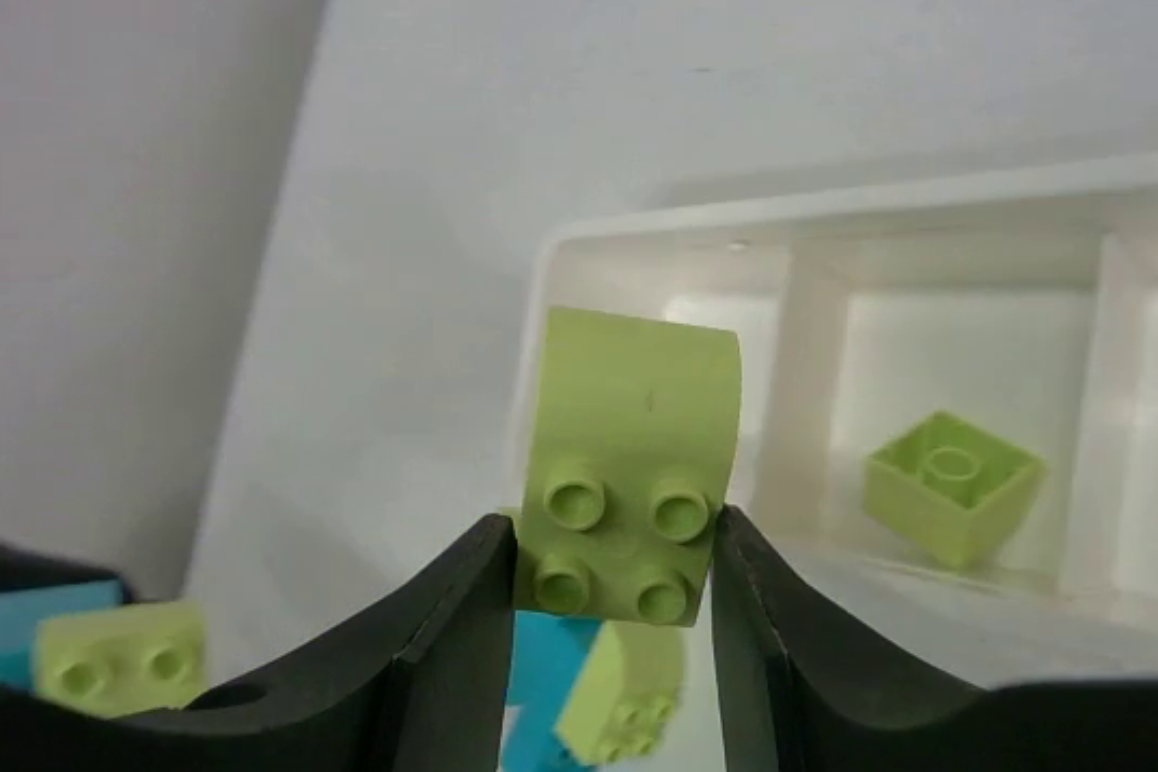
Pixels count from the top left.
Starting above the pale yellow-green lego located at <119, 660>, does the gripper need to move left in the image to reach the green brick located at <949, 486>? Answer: No
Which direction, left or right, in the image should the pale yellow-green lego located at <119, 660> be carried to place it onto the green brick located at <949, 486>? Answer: Right
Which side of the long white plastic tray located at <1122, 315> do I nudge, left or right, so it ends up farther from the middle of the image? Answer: Left
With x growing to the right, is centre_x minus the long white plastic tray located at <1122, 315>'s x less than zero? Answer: Yes
